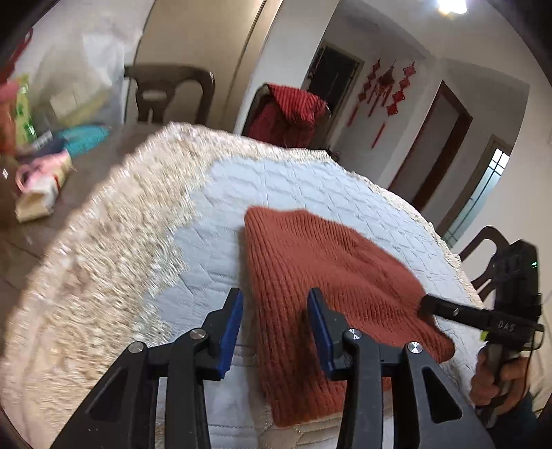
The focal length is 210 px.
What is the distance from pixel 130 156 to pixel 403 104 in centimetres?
272.6

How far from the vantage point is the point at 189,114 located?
59.3 centimetres

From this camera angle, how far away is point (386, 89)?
2.025 metres

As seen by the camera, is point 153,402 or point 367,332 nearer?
point 153,402

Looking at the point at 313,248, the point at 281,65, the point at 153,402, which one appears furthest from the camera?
the point at 281,65

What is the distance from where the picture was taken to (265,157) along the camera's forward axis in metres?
0.418

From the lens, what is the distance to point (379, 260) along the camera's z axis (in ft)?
0.680

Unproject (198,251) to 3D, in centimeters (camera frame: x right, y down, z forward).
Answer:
(-6.8, 1.3, 18.6)

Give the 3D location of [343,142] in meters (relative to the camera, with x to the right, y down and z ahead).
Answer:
(1.118, -1.512, 2.985)

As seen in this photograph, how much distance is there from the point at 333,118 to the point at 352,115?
382 mm

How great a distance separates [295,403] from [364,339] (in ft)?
0.175

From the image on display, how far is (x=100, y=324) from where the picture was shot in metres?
0.106

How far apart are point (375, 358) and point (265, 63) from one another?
193.6cm

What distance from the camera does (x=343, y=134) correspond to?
118.33 inches

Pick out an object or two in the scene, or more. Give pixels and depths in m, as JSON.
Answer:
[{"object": "table", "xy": [293, 186], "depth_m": 0.355}, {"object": "red garment", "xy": [293, 117], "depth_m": 0.842}, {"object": "rust knit garment", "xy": [331, 276], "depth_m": 0.163}]

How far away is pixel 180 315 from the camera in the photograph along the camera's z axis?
136mm

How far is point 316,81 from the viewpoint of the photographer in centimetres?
262.0

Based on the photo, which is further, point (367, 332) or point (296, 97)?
point (296, 97)
